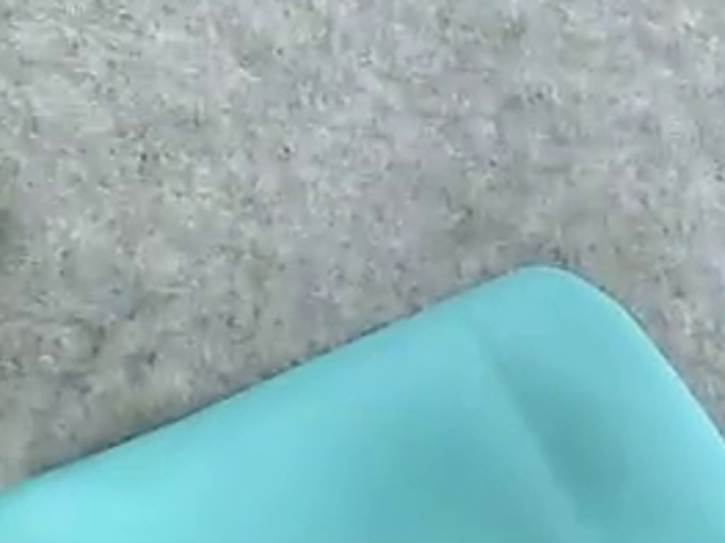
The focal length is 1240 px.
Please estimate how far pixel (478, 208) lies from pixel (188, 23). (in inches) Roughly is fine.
3 inches

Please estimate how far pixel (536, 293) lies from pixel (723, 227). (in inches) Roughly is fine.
4 inches

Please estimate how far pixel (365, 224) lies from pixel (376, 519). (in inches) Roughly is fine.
4 inches

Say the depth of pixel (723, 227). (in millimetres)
358 millimetres

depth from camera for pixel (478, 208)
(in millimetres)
332 millimetres

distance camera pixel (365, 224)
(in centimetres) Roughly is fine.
32 centimetres

